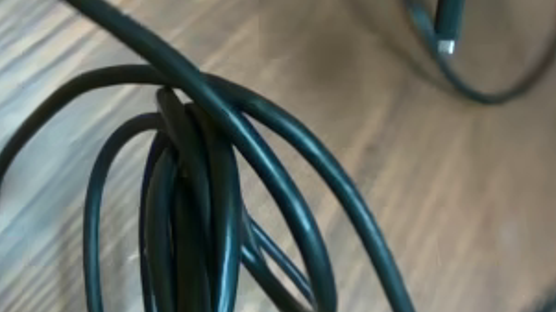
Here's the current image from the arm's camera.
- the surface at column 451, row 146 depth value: 30.9 cm.
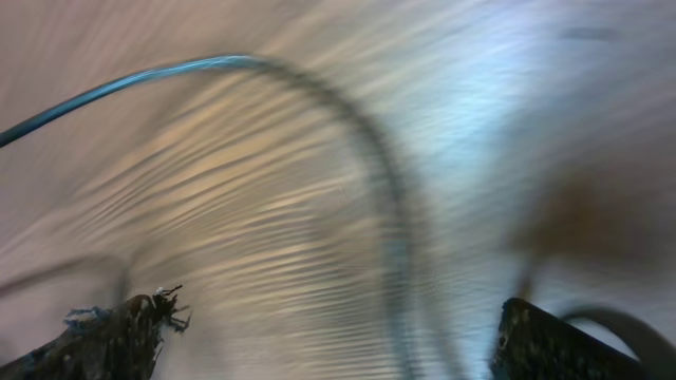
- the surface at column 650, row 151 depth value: 10.0 cm.
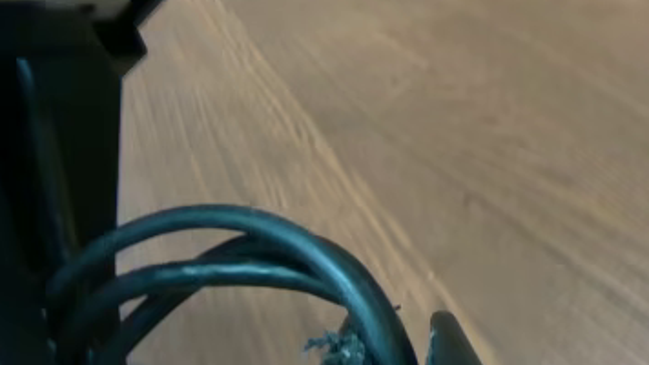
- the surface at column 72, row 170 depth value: 12.1 cm.
